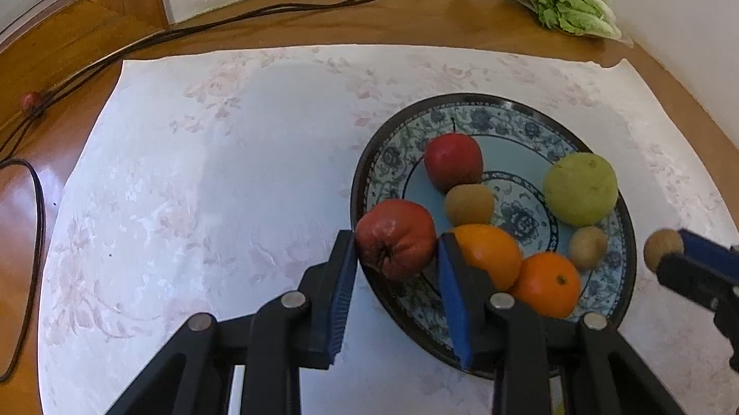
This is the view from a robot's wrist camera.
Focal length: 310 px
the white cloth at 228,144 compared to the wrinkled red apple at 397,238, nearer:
wrinkled red apple
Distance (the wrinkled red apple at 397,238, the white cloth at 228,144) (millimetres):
129
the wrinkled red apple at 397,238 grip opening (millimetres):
30
